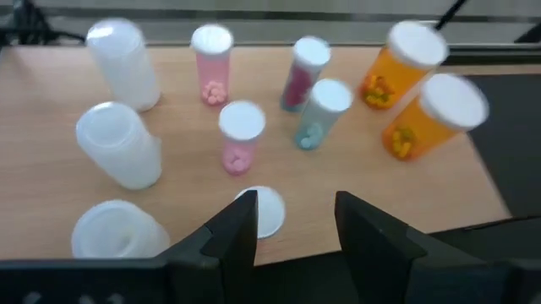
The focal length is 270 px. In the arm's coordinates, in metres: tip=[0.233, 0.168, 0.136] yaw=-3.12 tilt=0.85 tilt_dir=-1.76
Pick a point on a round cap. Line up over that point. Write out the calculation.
Round cap: pixel (241, 123)
Going straight down, the gripper lands at: (257, 242)
Gap right in the image: about -0.022 m
Gap up in the image: about 0.053 m
Image right, in the arm's axes = (cos(yaw), sin(yaw)) = (cos(-3.12), sin(-3.12)) = (-1.000, -0.022)
Image up, in the arm's axes = (-sin(yaw), cos(yaw)) = (0.022, -1.000)
Move = gap right * image right + gap up * image up = -0.022 * (-1.000, -0.022) + 0.053 * (0.022, -1.000) = (0.023, -0.053) m
Goal = tip + move = (0.233, 0.168) + (0.023, -0.053) = (0.256, 0.115) m
Length of the move = sqrt(0.023^2 + (-0.053)^2) = 0.058 m
Lined up before the move (within 0.02 m)? 0.058 >= 0.02, so no
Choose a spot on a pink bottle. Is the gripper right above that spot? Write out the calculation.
Pink bottle: pixel (211, 37)
Going straight down, the gripper lands at: (257, 242)
Gap right in the image: about -0.044 m
Gap up in the image: about 0.117 m
Image right, in the arm's axes = (cos(yaw), sin(yaw)) = (cos(-3.12), sin(-3.12)) = (-1.000, -0.022)
Image up, in the arm's axes = (-sin(yaw), cos(yaw)) = (0.022, -1.000)
Move = gap right * image right + gap up * image up = -0.044 * (-1.000, -0.022) + 0.117 * (0.022, -1.000) = (0.047, -0.116) m
Goal = tip + move = (0.233, 0.168) + (0.047, -0.116) = (0.280, 0.052) m
Length of the move = sqrt(0.047^2 + (-0.116)^2) = 0.125 m
Lined up (within 0.02 m)? 0.125 >= 0.02, so no
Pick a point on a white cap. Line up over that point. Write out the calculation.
White cap: pixel (453, 102)
Going straight down, the gripper lands at: (257, 242)
Gap right in the image: about 0.120 m
Gap up in the image: about 0.082 m
Image right, in the arm's axes = (cos(yaw), sin(yaw)) = (cos(-3.12), sin(-3.12)) = (-1.000, -0.022)
Image up, in the arm's axes = (-sin(yaw), cos(yaw)) = (0.022, -1.000)
Move = gap right * image right + gap up * image up = 0.120 * (-1.000, -0.022) + 0.082 * (0.022, -1.000) = (-0.118, -0.085) m
Goal = tip + move = (0.233, 0.168) + (-0.118, -0.085) = (0.115, 0.083) m
Length of the move = sqrt((-0.118)^2 + (-0.085)^2) = 0.145 m
Lined up before the move (within 0.02 m)? 0.145 >= 0.02, so no
